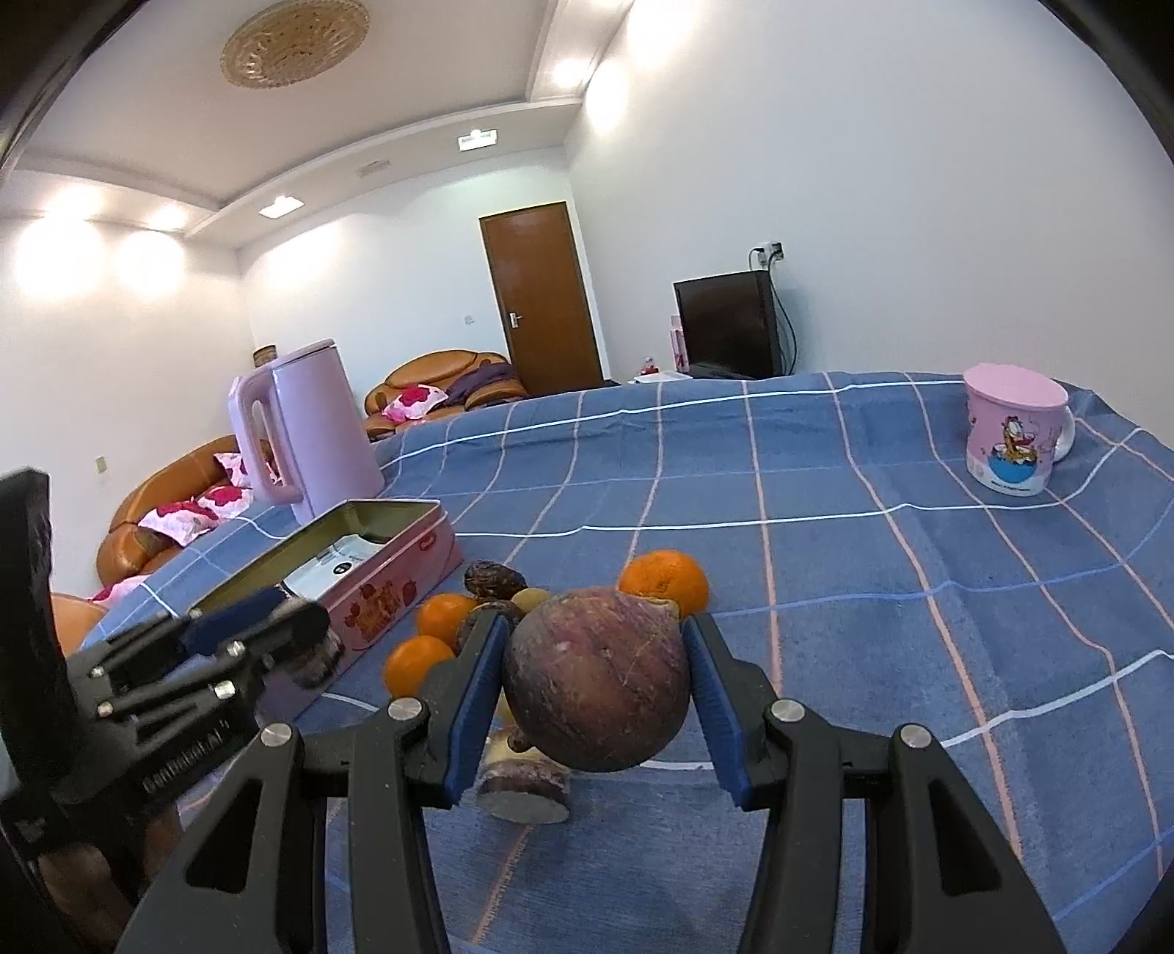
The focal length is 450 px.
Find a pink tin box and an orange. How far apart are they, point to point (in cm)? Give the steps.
Pink tin box: at (368, 561), depth ≈ 26.0 cm
Orange: at (662, 574), depth ≈ 21.3 cm
Offset across the image ≈ 17.5 cm
Depth offset = 26.0 - 21.3 = 4.7 cm
Distance = √(offset across the image² + depth offset²) = √(17.5² + 4.7²) = 18.1 cm
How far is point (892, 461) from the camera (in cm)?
33.5
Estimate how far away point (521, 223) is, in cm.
377.7
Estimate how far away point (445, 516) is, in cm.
31.9
